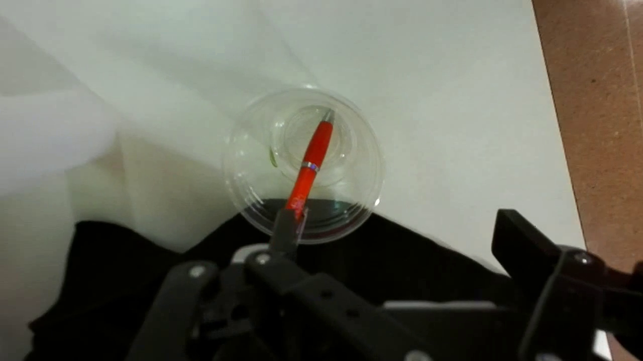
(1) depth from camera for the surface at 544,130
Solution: The camera is 266 millimetres from the surface at 544,130.
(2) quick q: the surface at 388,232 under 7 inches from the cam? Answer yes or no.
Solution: No
